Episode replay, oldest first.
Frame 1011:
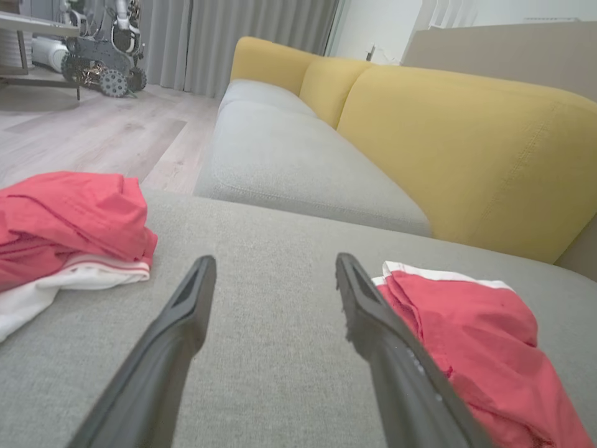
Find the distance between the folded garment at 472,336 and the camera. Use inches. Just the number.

10.2

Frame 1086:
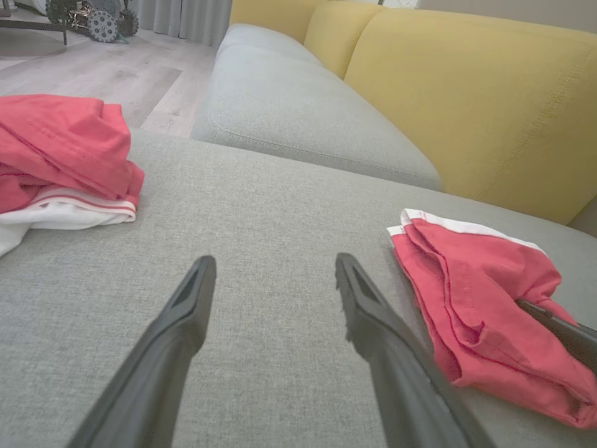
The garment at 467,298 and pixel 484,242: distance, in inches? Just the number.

2.9

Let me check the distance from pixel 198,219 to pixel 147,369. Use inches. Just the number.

7.9

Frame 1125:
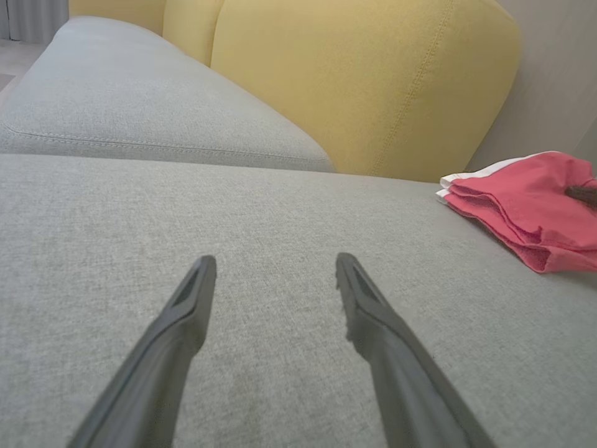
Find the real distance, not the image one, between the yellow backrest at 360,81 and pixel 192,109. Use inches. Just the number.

13.2

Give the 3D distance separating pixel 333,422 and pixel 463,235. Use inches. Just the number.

9.8

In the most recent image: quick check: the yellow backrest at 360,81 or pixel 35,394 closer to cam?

pixel 35,394

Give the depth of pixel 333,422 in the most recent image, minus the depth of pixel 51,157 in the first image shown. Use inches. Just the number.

-42.8

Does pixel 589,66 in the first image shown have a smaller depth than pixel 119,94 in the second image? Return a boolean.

true

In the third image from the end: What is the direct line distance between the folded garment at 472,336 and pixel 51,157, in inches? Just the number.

61.3

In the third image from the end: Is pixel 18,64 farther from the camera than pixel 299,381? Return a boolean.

true

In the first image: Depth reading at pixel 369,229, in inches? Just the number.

19.9

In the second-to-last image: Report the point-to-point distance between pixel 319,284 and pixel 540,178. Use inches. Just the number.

26.1

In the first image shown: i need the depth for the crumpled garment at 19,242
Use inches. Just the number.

7.9

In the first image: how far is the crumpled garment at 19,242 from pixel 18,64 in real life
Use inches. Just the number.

128.7

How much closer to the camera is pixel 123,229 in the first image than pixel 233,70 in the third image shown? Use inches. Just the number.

35.2

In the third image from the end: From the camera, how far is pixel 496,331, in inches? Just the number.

10.5

